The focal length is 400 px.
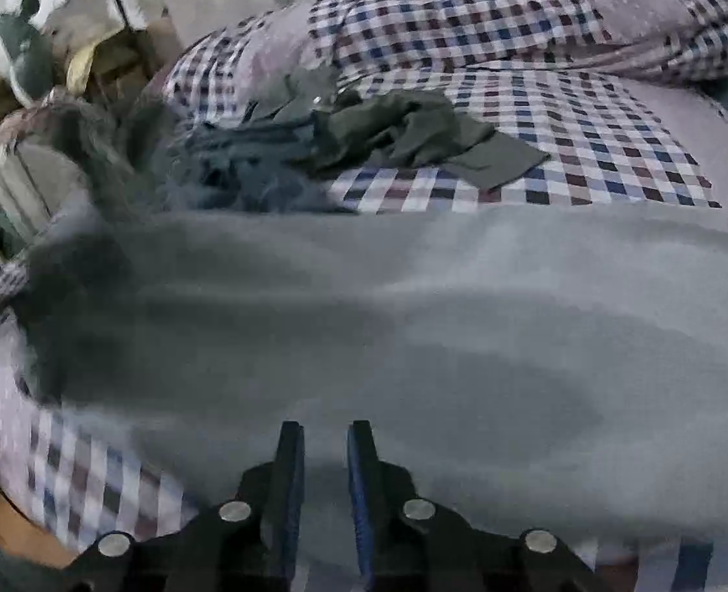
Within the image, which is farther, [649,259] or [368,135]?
[368,135]

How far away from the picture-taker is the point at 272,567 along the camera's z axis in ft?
0.202

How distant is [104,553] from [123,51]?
1.771 meters

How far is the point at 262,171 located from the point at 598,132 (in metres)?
0.471

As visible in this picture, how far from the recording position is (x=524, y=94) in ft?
1.934

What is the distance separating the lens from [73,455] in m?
0.263

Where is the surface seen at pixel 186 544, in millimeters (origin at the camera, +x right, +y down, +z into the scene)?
(-34, 48, 61)

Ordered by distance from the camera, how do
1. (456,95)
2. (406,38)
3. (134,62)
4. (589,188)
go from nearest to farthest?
(589,188)
(456,95)
(406,38)
(134,62)

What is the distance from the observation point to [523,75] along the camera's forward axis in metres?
0.674

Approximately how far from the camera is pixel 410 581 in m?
0.062

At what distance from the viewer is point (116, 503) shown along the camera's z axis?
0.235 m

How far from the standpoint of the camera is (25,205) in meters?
1.019

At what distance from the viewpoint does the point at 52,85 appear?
1.069 m

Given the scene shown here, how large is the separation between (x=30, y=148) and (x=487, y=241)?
1.427 m

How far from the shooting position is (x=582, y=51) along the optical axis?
643mm

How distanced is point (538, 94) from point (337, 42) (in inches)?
17.94

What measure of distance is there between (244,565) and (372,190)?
420 mm

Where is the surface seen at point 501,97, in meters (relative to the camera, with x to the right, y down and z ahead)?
(0.237, -0.336, 0.591)

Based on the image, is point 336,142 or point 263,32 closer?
point 336,142

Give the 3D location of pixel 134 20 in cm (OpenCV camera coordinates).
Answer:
(-89.9, -118.1, 116.7)

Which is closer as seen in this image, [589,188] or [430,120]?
[589,188]

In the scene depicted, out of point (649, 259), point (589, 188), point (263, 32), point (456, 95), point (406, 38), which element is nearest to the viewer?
point (649, 259)

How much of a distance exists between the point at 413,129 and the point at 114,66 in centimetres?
143.3
